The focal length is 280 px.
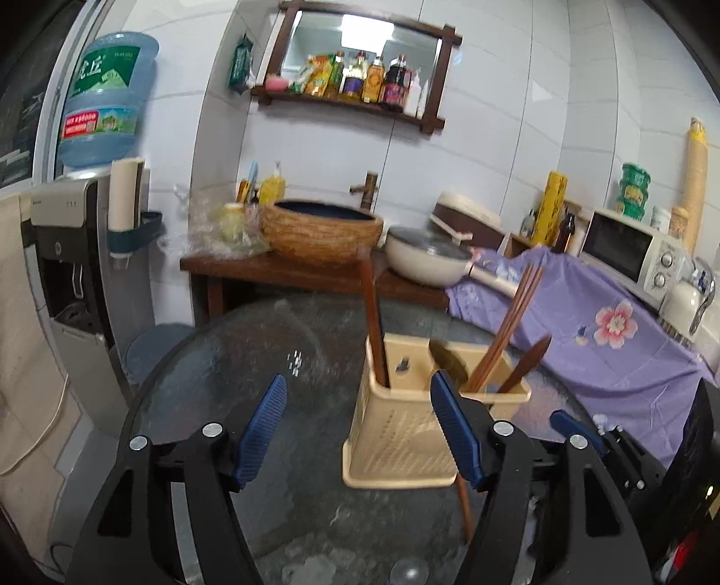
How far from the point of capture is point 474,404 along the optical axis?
9.0 cm

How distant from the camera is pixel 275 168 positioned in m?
0.957

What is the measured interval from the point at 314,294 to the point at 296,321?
0.131 meters

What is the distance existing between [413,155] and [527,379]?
94.4 cm

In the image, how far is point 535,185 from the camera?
109.6 centimetres

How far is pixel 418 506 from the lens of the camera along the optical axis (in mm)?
236

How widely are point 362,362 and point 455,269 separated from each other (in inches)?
18.36

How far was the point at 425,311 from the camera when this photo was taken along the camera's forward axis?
26.88 inches

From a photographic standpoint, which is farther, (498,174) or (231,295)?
(498,174)

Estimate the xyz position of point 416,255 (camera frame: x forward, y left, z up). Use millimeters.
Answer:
(760, -161, 134)

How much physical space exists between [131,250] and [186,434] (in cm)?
52.0

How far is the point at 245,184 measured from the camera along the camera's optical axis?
0.945 meters

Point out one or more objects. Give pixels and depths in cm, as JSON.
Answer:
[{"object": "wooden handle", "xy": [374, 324], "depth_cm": 21.4}]

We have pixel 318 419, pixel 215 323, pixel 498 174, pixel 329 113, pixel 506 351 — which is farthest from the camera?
pixel 498 174

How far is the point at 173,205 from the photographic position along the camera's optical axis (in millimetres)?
642

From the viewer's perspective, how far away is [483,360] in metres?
0.252

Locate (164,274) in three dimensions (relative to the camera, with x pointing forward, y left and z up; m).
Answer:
(0.733, 0.637, 0.094)

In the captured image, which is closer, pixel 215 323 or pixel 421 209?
pixel 215 323
